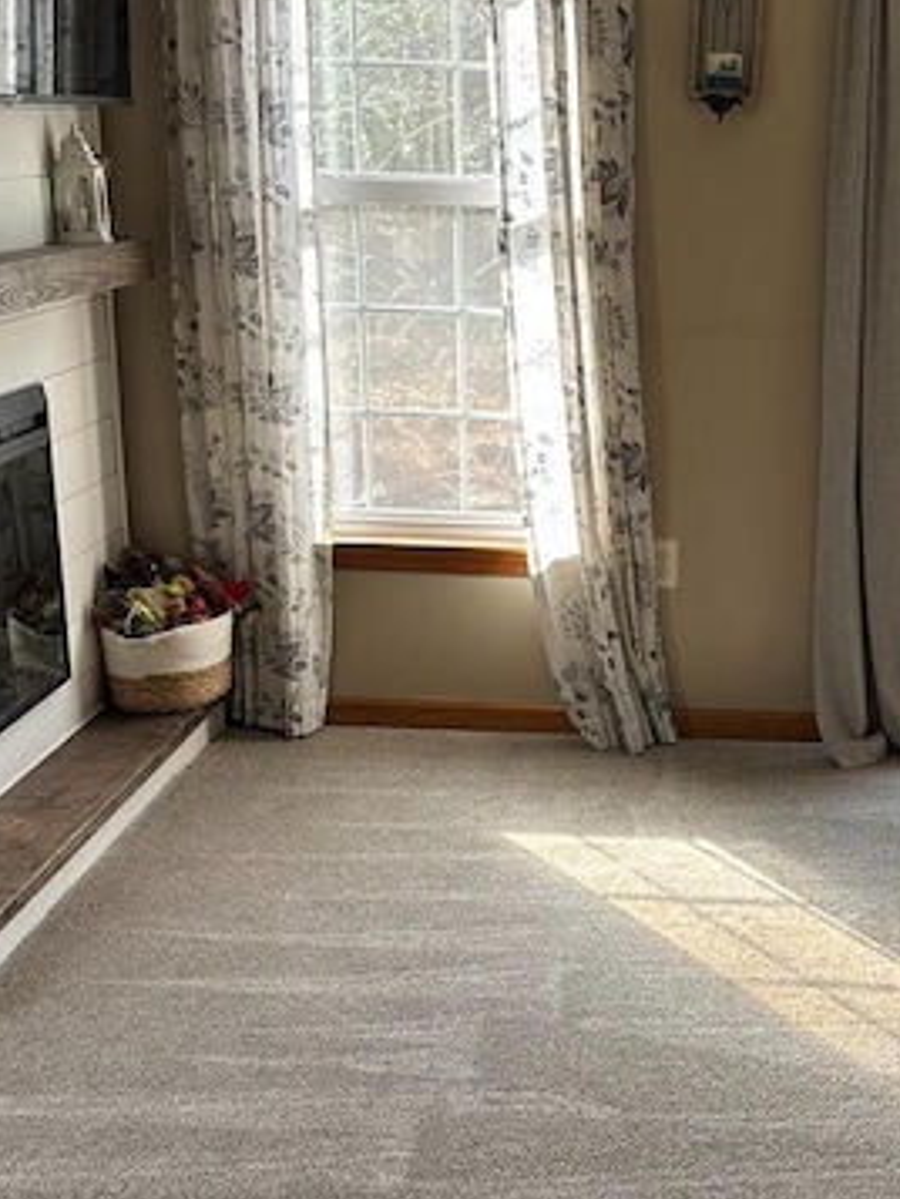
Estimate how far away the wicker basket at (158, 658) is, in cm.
478.1
